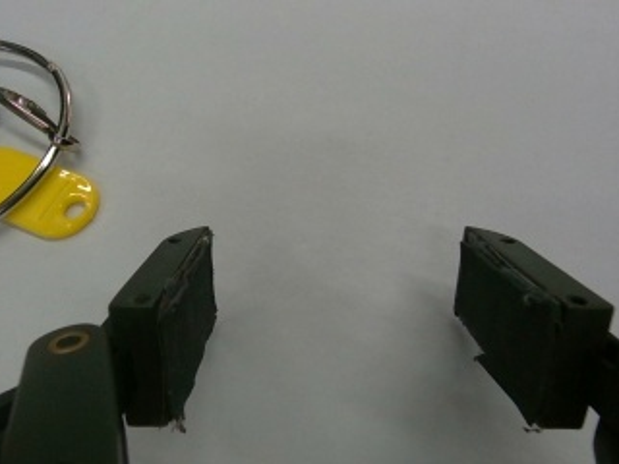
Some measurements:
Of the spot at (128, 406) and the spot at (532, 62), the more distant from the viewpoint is the spot at (532, 62).
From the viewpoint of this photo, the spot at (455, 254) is 12.4 cm away.
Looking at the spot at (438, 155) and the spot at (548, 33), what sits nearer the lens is the spot at (438, 155).
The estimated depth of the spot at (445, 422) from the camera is 10.3 cm.
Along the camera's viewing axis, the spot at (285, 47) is 16.5 cm out.
